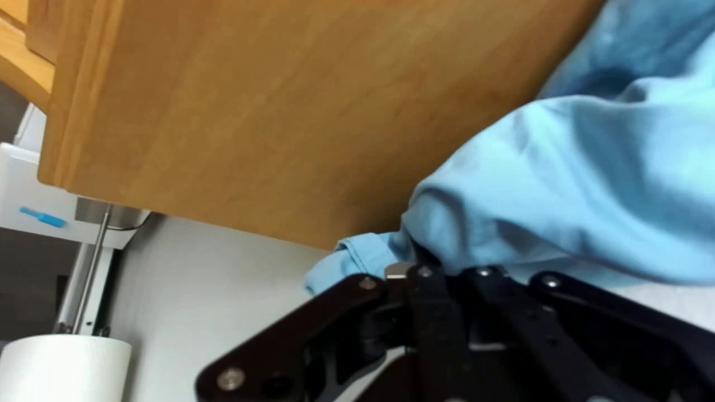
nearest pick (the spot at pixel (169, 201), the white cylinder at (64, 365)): the spot at pixel (169, 201)
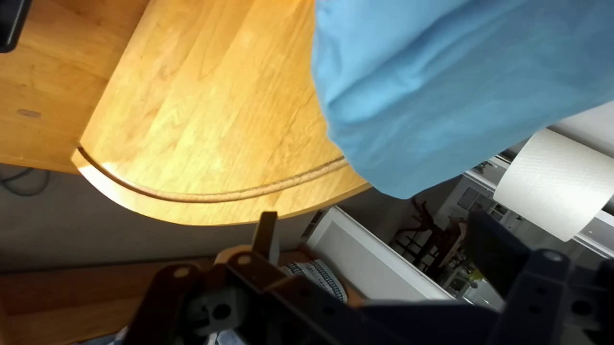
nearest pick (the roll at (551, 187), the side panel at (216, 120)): the side panel
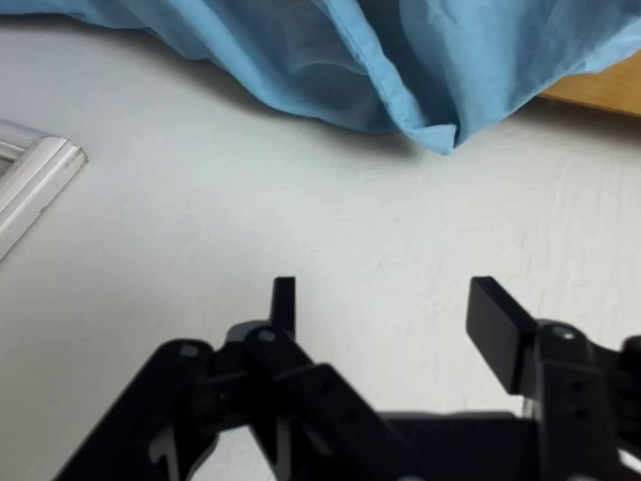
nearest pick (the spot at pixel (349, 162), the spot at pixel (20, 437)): the spot at pixel (20, 437)
